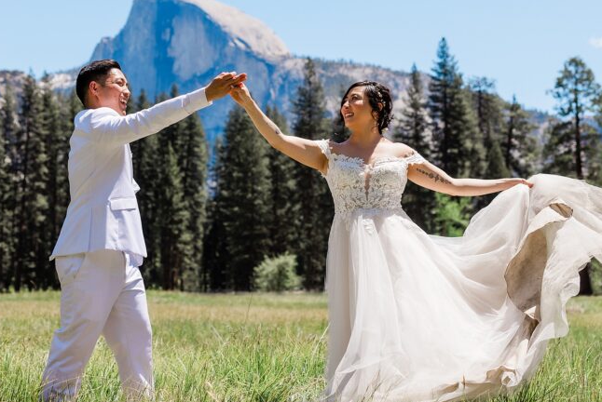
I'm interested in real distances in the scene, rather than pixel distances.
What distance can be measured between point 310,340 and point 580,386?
13.4 ft

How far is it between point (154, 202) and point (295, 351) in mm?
59780

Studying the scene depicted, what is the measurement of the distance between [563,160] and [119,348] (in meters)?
46.0

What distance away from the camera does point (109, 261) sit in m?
5.59

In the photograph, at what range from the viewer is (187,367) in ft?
22.9

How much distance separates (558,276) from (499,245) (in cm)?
69

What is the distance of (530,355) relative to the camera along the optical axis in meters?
5.02

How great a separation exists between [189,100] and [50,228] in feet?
204

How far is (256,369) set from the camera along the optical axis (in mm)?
6228

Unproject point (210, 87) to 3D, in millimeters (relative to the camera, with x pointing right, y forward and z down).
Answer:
(-680, 5626, -849)

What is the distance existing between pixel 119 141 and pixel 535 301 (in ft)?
10.5

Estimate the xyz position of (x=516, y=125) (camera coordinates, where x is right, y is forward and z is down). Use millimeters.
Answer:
(18642, 64833, -6567)

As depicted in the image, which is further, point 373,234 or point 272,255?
point 272,255

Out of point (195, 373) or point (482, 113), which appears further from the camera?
point (482, 113)

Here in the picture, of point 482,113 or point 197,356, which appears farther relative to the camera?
point 482,113

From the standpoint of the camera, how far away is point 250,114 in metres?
6.31

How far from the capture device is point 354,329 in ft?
17.5

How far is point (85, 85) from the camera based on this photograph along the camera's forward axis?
19.0 ft

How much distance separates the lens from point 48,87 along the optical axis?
6683 centimetres

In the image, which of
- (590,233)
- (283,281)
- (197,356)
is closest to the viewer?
(590,233)

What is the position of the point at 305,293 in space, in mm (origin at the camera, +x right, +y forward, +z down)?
(248, 44422, 5446)

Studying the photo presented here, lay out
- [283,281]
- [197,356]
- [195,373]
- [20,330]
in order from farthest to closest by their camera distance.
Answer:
[283,281]
[20,330]
[197,356]
[195,373]

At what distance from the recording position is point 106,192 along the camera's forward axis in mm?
5636
